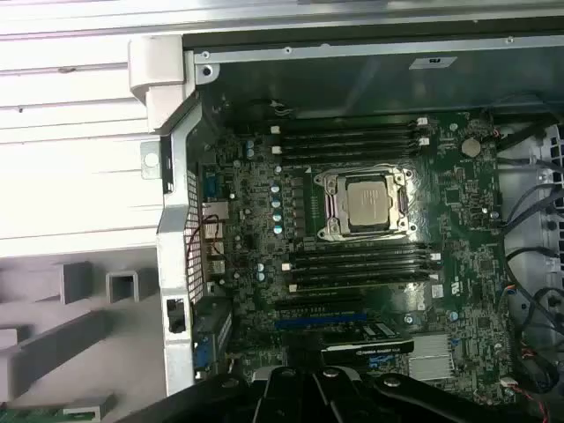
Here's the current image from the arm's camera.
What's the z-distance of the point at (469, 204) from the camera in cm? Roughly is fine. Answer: 36 centimetres
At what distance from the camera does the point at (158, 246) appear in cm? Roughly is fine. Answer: 20 centimetres
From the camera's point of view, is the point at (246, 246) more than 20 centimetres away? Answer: Yes
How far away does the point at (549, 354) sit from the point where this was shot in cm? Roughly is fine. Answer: 35 centimetres
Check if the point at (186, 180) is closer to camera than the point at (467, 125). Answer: Yes
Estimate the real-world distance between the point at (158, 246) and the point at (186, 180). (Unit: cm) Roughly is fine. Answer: 5 centimetres
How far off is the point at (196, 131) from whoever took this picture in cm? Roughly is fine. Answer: 24 centimetres
